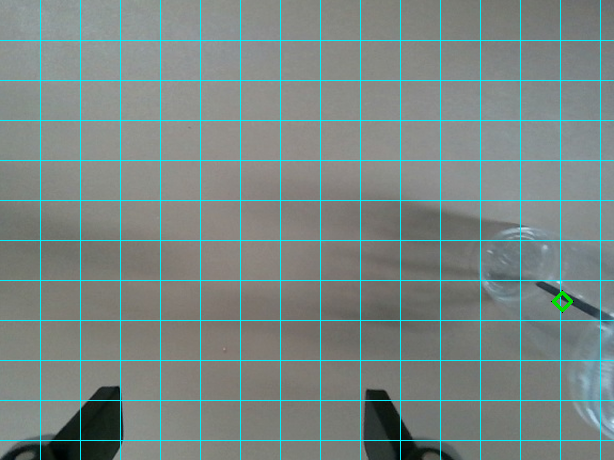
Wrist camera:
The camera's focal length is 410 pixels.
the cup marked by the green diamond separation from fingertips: 30.6cm.
